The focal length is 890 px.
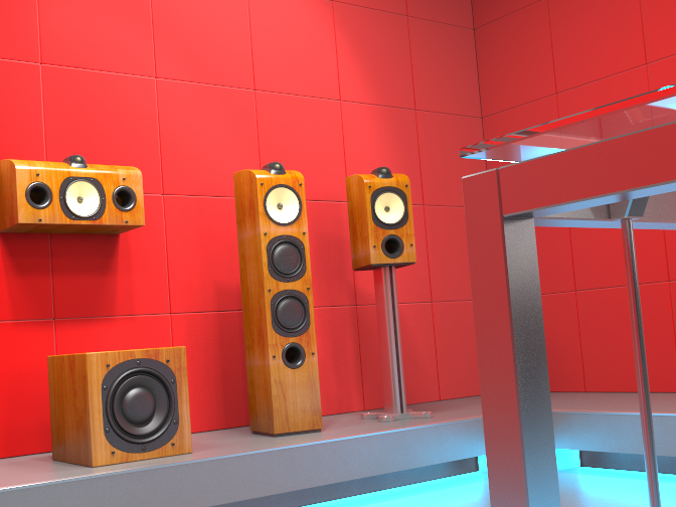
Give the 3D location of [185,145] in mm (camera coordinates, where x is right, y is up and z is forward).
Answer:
(-653, 463, 3796)

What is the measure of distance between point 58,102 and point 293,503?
5.86ft

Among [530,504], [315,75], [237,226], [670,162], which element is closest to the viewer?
[670,162]

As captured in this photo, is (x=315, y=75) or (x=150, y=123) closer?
(x=150, y=123)

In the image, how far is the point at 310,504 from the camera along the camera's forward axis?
3255 millimetres

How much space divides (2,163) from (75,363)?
86cm

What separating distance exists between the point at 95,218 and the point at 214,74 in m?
1.01

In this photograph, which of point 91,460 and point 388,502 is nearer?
point 91,460

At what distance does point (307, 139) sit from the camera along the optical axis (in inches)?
166

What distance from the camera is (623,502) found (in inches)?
117

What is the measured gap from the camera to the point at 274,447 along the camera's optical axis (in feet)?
9.70

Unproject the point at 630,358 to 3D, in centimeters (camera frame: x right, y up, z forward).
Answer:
(136, -49, 428)

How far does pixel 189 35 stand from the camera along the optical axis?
3.88m

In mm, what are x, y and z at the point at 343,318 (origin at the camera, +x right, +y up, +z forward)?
(24, -307, 4219)

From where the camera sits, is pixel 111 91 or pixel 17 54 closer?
pixel 17 54

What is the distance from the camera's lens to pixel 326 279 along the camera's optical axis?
4.18m

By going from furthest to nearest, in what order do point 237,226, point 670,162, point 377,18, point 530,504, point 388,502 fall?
point 377,18 > point 237,226 > point 388,502 > point 530,504 > point 670,162

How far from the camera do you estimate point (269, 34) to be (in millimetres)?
4147

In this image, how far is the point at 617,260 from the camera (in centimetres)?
434

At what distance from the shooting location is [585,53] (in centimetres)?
448

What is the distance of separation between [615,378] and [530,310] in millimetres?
4114

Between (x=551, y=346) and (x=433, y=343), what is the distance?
2.00 feet

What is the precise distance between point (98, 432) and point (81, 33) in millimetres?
1680
